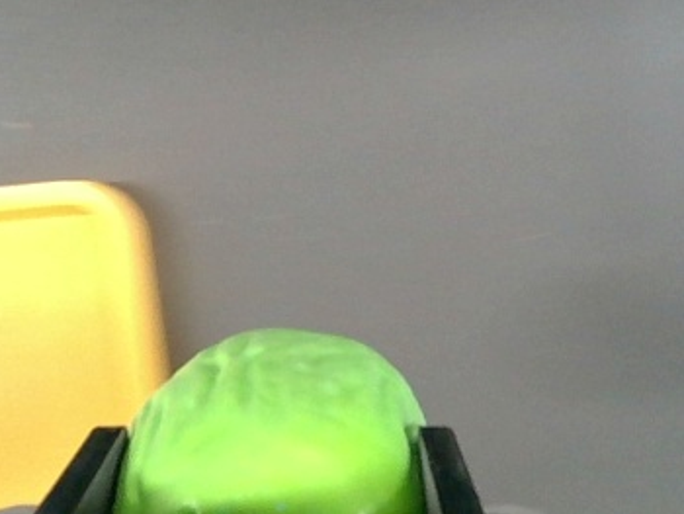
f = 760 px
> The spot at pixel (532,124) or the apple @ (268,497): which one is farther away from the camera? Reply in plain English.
Comparing the spot at pixel (532,124) with the apple @ (268,497), the object at greater depth is the spot at pixel (532,124).
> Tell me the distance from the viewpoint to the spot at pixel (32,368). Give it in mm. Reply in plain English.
The depth of the spot at pixel (32,368) is 485mm.
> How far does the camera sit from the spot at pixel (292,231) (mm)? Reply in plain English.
Along the camera's viewing axis, the spot at pixel (292,231) is 474mm out.
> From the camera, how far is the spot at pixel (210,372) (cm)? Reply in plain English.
From where the picture was taken, the spot at pixel (210,372) is about 14.4cm away.
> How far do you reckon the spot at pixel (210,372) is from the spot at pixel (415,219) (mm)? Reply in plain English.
Between the spot at pixel (210,372) and the spot at pixel (415,219), the distance is 343mm.
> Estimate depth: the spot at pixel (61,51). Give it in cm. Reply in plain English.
The spot at pixel (61,51) is at a depth of 44.6cm.
